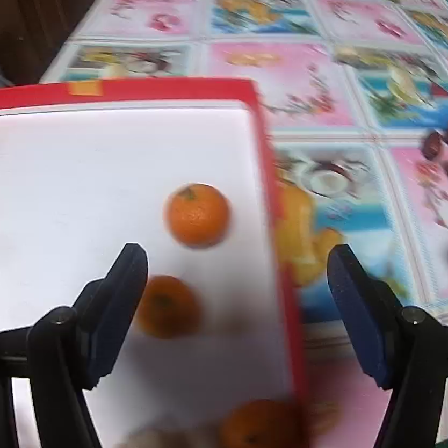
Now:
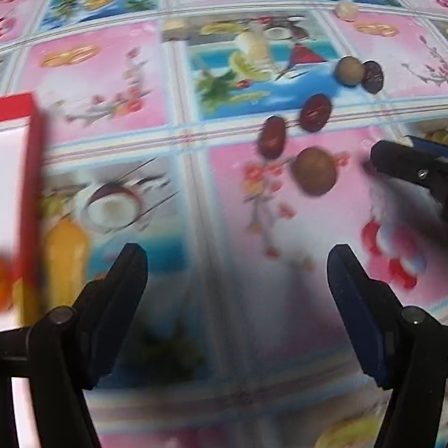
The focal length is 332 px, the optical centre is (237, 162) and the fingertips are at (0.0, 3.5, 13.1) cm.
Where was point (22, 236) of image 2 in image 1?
[267, 188]
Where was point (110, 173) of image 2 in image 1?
[320, 155]
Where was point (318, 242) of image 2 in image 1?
out of view
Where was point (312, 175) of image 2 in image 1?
out of view
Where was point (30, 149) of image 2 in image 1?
[258, 125]
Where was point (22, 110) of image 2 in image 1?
[240, 93]
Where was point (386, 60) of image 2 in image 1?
out of view
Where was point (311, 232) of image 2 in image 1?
out of view
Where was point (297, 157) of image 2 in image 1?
out of view
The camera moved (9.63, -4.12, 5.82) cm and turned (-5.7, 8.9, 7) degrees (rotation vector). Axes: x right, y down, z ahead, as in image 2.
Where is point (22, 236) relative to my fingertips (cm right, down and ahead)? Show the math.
Match in image 1: (267, 188)
Lens distortion: too large to triangulate
Estimated depth ≈ 13.4 cm
Right of the camera ≈ -10.5 cm
Down from the camera ≈ 3.6 cm
Offset = (right, down, depth) − fingertips = (-10.5, 3.6, 13.4) − (0.0, 3.5, 13.1) = (-10.5, 0.1, 0.3) cm
Between the fingers? no
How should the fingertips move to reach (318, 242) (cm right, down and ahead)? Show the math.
Match in image 1: out of view, so can't triangulate
Estimated depth ≈ 17.0 cm
Right of the camera ≈ 4.3 cm
Down from the camera ≈ 4.3 cm
Offset = (right, down, depth) − fingertips = (4.3, 4.3, 17.0) − (0.0, 3.5, 13.1) = (4.3, 0.8, 3.9) cm
Between the fingers? no
